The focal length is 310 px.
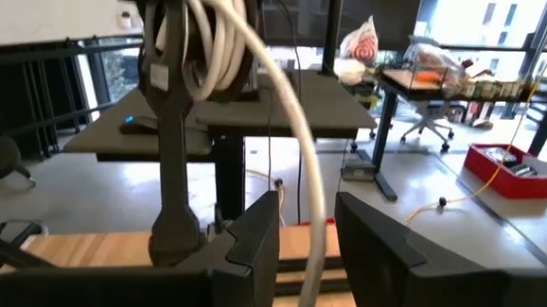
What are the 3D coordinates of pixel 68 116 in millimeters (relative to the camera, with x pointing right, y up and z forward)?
(-1638, 295, 2455)

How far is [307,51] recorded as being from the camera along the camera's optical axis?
307.1 centimetres

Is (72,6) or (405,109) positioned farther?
(405,109)

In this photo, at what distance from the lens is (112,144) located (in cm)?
75.7

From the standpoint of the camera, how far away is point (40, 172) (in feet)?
7.336

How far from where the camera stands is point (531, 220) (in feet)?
6.607

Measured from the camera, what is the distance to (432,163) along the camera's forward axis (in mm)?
2673

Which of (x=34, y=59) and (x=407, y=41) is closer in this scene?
(x=34, y=59)

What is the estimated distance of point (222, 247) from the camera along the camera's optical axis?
66 mm

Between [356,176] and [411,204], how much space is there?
1.467 ft

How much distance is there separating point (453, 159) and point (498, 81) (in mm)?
1113

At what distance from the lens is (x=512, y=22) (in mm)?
3265

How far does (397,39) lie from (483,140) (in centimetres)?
139.9

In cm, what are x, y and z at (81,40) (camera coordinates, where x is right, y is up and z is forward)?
(-145.7, 86.4, 232.6)

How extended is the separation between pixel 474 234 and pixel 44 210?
8.717ft

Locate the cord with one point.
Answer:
(305, 136)

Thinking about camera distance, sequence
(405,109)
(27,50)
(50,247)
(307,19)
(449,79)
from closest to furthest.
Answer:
1. (50,247)
2. (449,79)
3. (27,50)
4. (307,19)
5. (405,109)

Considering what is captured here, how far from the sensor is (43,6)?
6.731 feet
